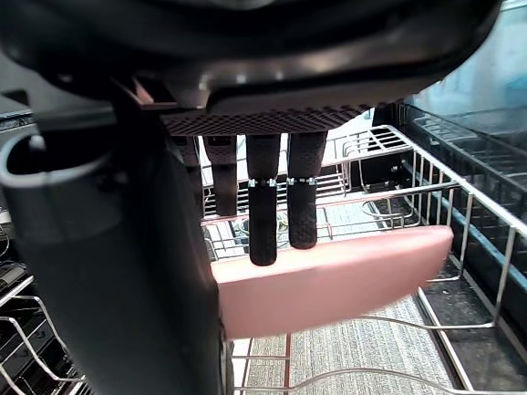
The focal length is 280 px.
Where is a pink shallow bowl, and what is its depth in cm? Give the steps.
Location: (335, 281)
Opposite edges: (330, 243), (344, 318)
Size in pixels = √((344 − 330)² + (318 − 243)²) = 76 px
Physical size ≈ 3.0 cm
Depth = focal length × physical size / size in pixels = 280 × 3.0 / 76 = 11.1 cm
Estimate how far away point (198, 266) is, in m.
0.068
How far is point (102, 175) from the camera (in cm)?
4.8
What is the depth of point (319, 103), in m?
0.068
